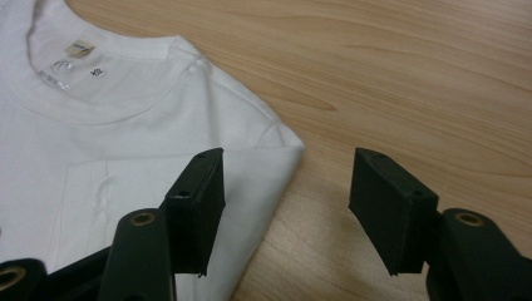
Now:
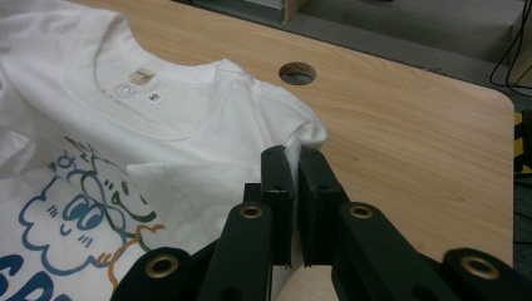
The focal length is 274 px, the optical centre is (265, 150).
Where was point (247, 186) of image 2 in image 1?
on the gripper
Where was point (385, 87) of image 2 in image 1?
out of view
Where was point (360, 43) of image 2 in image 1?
out of view
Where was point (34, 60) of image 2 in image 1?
out of view
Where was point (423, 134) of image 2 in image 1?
[452, 52]
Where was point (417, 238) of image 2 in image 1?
hidden
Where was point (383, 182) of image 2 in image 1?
[381, 150]
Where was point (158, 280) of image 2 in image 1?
on the gripper
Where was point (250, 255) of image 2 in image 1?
on the gripper
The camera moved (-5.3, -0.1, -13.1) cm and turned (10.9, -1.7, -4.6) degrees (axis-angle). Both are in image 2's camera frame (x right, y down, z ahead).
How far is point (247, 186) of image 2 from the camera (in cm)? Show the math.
Match in image 1: it moves with the camera, so can't triangulate
Estimated depth ~ 8.8 cm
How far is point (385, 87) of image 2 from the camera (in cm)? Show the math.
Match in image 1: out of view, so can't triangulate
Estimated depth ~ 34.1 cm
